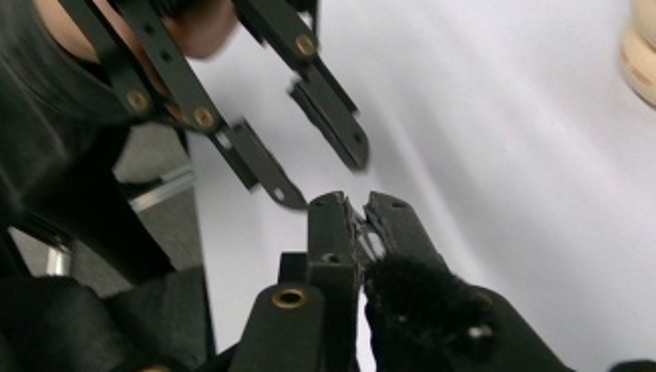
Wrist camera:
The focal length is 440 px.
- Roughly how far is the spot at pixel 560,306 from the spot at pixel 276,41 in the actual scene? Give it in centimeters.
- approx. 17.3 cm
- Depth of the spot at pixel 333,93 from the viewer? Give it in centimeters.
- approx. 15.9 cm
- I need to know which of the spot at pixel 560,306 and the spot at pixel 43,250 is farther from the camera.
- the spot at pixel 43,250
